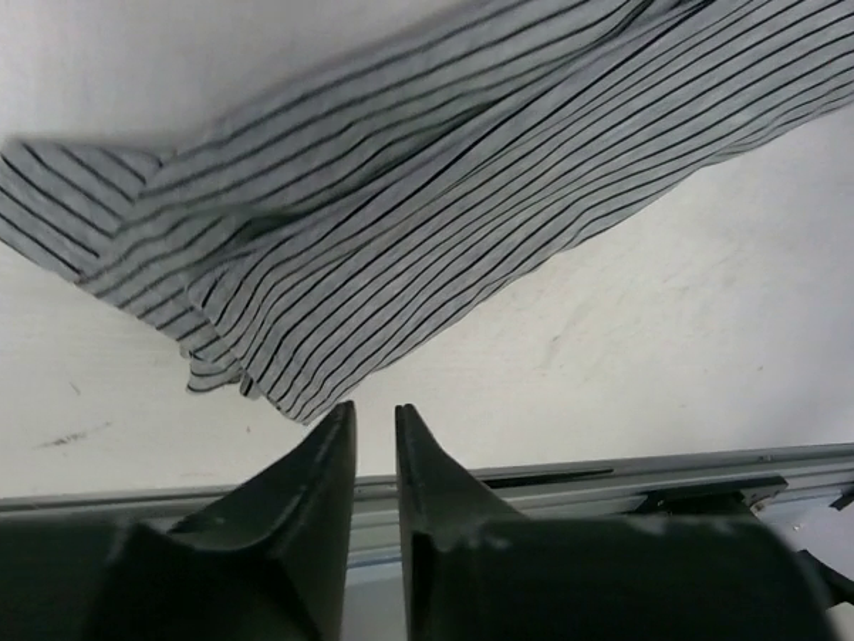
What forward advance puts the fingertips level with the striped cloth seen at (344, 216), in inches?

2.8in.

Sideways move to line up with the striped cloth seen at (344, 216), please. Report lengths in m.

Left by 0.013m.

